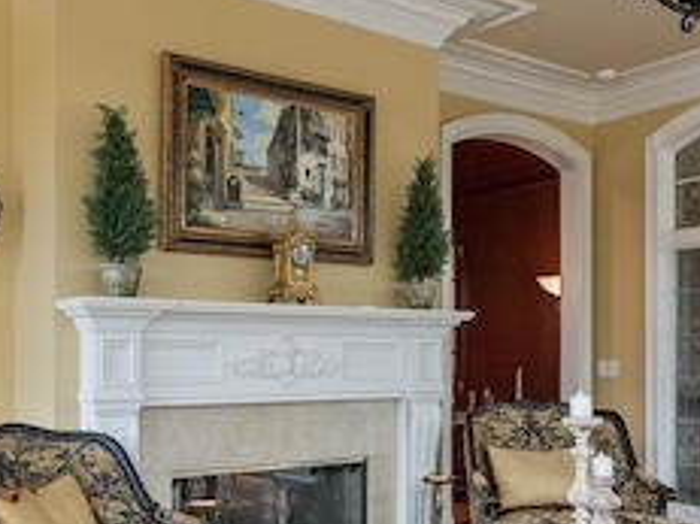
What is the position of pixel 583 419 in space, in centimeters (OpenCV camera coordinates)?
(60, 41, 243)

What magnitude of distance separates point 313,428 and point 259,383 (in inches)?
16.4

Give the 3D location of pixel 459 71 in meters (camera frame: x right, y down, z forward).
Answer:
(0.64, -1.11, 5.86)

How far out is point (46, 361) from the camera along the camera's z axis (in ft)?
12.1

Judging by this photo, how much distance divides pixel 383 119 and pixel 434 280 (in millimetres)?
826

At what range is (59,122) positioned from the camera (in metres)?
3.75

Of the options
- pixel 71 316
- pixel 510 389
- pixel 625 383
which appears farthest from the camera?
pixel 510 389

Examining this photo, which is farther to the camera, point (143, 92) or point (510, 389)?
point (510, 389)

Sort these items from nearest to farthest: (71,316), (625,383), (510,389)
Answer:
(71,316), (625,383), (510,389)

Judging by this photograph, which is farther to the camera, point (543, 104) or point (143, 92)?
point (543, 104)

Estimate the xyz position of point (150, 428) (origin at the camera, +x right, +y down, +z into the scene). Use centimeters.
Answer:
(-82, 68, 378)

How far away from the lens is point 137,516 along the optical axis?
128 inches

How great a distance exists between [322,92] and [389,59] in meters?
0.52

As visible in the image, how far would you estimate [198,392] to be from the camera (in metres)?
3.86

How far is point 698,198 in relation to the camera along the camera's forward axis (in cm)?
616

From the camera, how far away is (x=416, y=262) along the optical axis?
465 cm

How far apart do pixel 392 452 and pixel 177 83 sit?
1.98m

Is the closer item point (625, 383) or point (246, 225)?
point (246, 225)

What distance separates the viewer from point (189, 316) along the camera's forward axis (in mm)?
3827

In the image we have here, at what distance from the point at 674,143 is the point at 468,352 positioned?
3.68 metres

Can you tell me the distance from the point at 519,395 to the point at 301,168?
193 inches

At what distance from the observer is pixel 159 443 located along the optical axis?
3.80 m

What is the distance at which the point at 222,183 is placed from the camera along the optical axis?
4.16 meters
